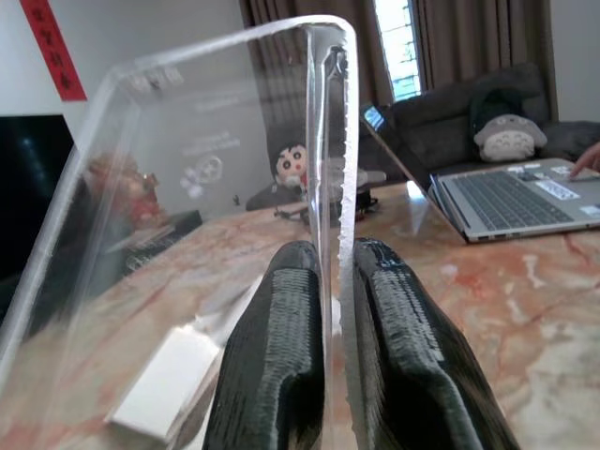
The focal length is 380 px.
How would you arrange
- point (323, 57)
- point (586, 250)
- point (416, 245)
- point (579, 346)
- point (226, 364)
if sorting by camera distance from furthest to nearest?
point (416, 245)
point (586, 250)
point (579, 346)
point (323, 57)
point (226, 364)

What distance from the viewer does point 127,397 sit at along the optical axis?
12.03 inches

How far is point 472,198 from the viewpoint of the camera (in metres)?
0.654

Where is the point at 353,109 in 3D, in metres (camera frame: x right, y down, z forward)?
(0.016, -0.034, 0.115)

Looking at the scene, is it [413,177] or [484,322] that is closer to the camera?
[484,322]

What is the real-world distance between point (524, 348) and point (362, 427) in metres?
0.303

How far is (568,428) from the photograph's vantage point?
9.29 inches

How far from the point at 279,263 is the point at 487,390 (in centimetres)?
4.1

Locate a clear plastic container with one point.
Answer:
(217, 187)

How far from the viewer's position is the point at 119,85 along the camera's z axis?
0.537ft

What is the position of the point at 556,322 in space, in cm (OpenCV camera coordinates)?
(22.3, 8.7, 32.8)

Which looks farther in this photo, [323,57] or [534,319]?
[534,319]

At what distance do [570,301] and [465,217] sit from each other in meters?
0.244

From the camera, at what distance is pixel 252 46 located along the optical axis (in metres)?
0.155

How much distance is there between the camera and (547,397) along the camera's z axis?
0.852ft

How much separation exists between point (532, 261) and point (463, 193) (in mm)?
271

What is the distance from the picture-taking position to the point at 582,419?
0.240 metres

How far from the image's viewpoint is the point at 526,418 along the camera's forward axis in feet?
0.816
